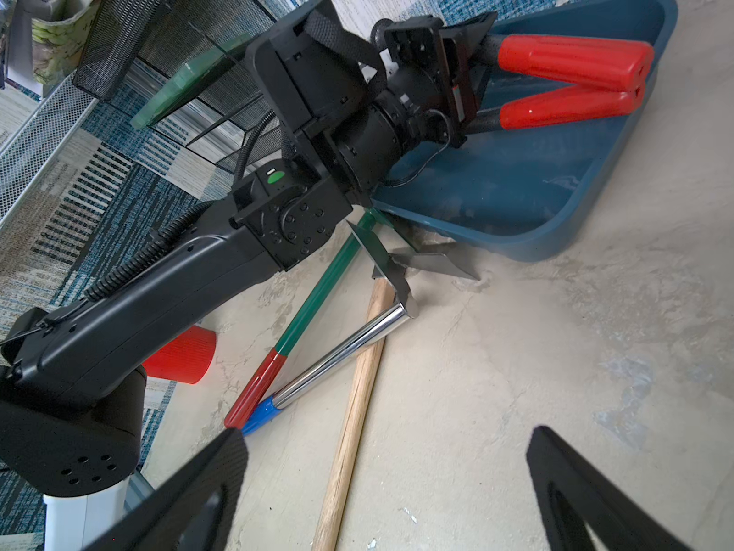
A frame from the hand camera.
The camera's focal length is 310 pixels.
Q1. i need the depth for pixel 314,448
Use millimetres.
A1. Around 393 millimetres.

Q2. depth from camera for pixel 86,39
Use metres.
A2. 0.475 metres, roughly.

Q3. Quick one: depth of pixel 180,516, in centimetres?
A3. 7.2 centimetres from the camera.

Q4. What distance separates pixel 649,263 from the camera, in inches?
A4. About 9.3 inches from the camera.

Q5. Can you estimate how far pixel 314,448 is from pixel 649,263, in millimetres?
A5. Somewhere around 394 millimetres.

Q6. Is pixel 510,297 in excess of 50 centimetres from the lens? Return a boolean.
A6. false

